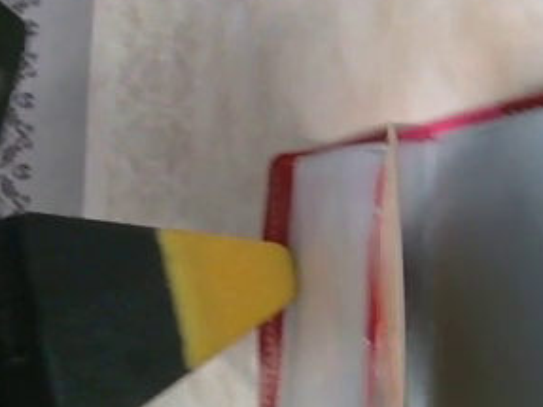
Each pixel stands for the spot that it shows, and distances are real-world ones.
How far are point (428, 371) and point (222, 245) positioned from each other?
0.066 metres

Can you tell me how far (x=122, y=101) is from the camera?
49.6 centimetres

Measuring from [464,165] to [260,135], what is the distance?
12.6 centimetres

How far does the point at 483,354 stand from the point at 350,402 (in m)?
0.052

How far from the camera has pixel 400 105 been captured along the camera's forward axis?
0.171 m

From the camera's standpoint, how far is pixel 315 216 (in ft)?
0.654

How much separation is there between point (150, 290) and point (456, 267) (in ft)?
0.256

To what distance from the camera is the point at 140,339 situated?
183 millimetres

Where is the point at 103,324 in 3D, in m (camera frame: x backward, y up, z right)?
(-0.184, -0.028, -0.038)

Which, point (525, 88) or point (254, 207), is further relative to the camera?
point (254, 207)

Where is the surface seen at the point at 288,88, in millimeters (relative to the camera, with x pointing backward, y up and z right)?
(-235, 36, 6)

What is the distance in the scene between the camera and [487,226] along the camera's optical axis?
5.14 inches

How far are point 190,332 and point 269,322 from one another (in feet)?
0.162

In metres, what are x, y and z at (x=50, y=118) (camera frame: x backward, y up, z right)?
(-0.664, 0.072, -0.183)

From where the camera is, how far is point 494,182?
130mm

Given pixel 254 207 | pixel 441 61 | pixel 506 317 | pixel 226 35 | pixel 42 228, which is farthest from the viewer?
pixel 226 35

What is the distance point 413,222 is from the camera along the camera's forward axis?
15.5 centimetres

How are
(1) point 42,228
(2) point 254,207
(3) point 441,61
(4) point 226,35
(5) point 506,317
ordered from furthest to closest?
(4) point 226,35 → (2) point 254,207 → (1) point 42,228 → (3) point 441,61 → (5) point 506,317

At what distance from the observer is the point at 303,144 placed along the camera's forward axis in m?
0.223

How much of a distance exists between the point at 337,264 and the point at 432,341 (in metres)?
0.043

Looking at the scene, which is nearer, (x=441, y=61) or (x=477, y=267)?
(x=477, y=267)

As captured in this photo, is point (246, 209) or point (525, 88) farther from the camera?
point (246, 209)

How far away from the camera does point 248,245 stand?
19.7cm
